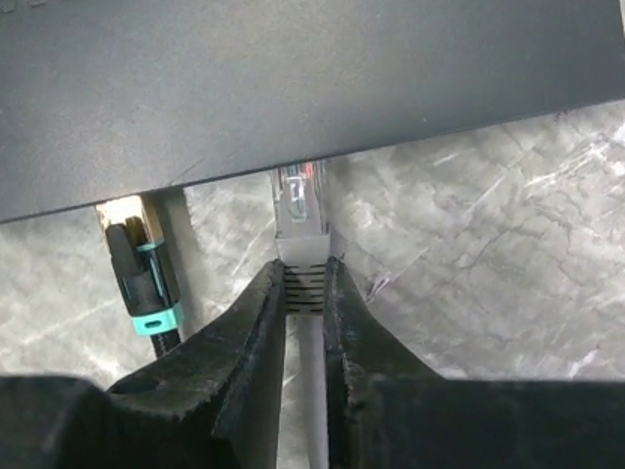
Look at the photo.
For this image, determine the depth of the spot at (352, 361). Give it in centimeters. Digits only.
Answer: 8.6
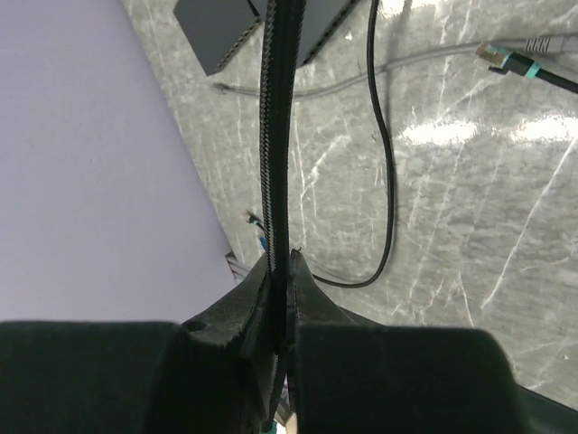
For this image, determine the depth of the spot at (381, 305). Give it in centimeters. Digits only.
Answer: 53.5
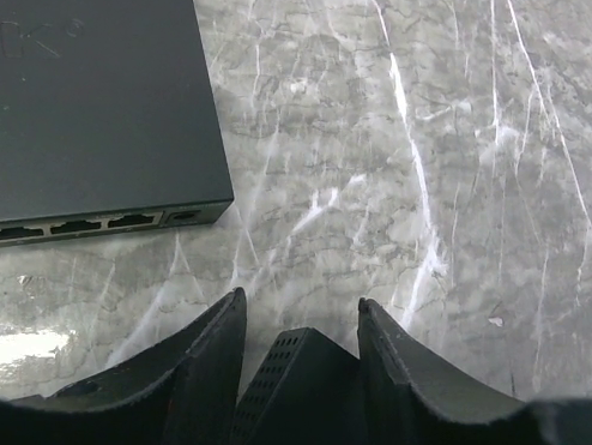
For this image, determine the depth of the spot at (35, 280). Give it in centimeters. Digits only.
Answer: 13.8
